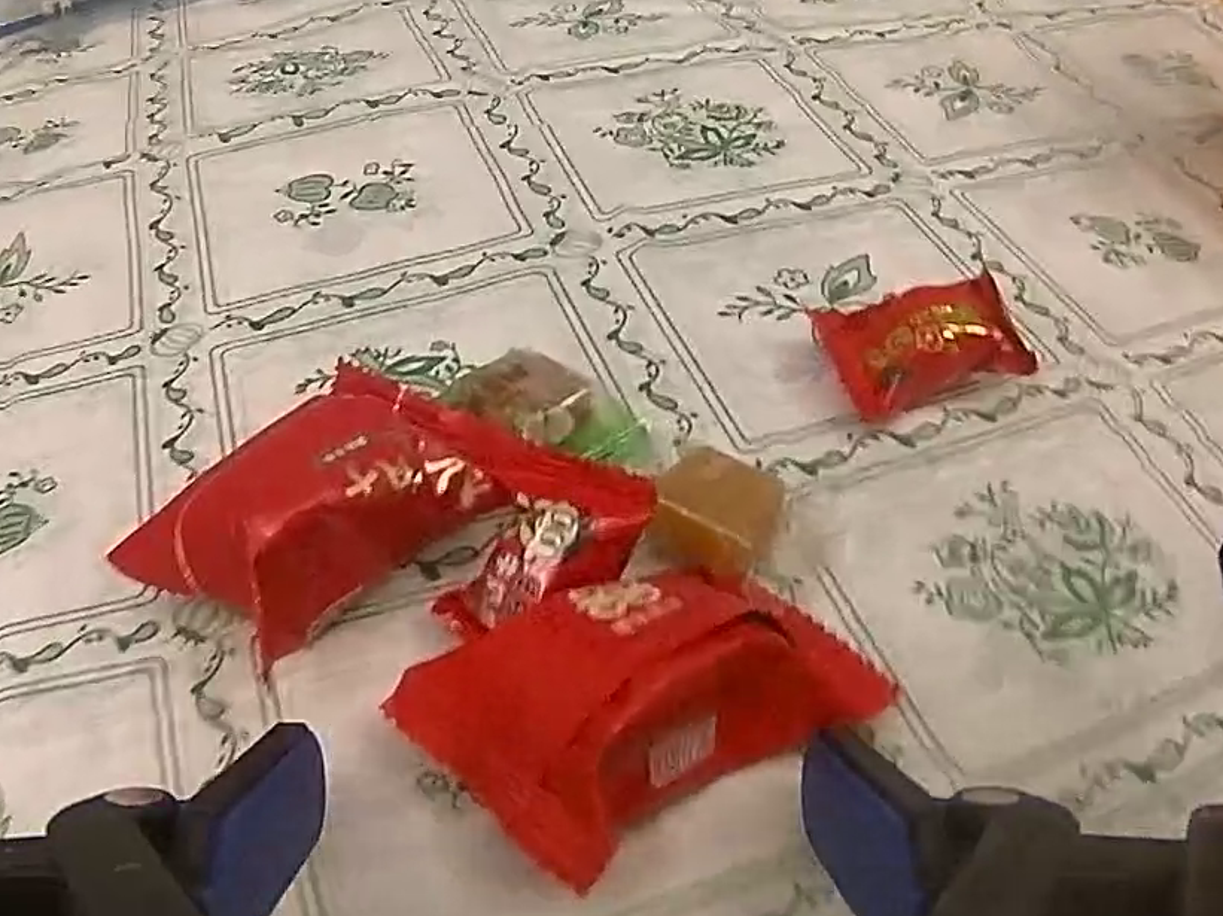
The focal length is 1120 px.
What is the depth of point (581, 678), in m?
0.158
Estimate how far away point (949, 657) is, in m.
0.186
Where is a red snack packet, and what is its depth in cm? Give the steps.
Pixel: (906, 349)
Edges: (908, 291), (940, 395)
Span in the image = √((940 - 908)² + (395 - 291)²) = 109 px
Real span ≈ 2.4 cm
Distance = focal length × real span / span in the image = 1120 × 2.4 / 109 = 24.7 cm
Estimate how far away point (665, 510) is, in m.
0.188
